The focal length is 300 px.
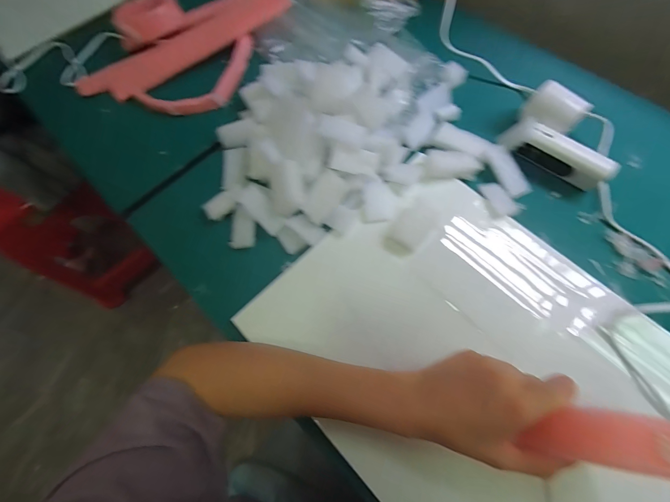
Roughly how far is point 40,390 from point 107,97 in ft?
3.81

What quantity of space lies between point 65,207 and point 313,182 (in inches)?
31.30

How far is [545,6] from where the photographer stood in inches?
21.02

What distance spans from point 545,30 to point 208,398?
78.8cm

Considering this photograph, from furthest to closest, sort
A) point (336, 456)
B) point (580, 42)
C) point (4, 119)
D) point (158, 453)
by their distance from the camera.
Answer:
point (4, 119)
point (580, 42)
point (336, 456)
point (158, 453)

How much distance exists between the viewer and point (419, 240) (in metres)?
0.34

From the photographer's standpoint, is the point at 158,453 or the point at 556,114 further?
the point at 556,114

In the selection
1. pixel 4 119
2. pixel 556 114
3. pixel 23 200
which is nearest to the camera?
pixel 556 114

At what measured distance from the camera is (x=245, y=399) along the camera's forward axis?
245 millimetres

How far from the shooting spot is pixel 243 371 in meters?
0.26

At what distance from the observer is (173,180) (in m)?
0.39

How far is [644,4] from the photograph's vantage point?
45.6 cm

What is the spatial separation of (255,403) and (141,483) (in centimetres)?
8.3

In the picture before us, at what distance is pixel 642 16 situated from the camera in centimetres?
46.4

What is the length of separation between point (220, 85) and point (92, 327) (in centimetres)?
110.7

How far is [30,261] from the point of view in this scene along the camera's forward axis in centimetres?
98.0

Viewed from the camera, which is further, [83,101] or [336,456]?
[83,101]

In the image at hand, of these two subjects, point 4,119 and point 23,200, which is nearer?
point 4,119

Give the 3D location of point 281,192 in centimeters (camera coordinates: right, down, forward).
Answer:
(-6.0, -6.6, 33.4)

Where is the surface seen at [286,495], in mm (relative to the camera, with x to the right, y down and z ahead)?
(-60, 303, 367)

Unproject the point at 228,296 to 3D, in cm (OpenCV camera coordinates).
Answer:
(-11.9, 5.1, 33.0)

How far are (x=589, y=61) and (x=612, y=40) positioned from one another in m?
0.04

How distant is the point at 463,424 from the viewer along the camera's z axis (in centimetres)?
20.4
